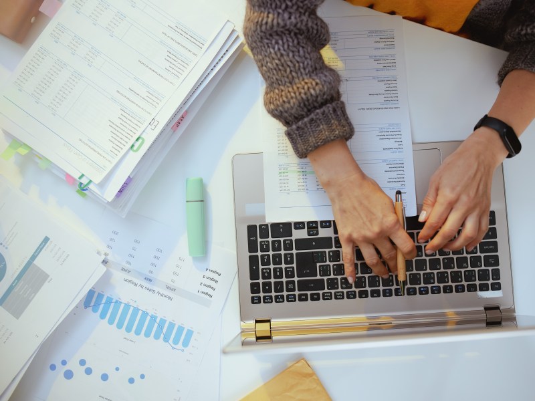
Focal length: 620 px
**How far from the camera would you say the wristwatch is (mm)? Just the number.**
816

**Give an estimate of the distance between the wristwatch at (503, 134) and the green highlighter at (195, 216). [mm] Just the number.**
427

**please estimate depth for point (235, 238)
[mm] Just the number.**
868

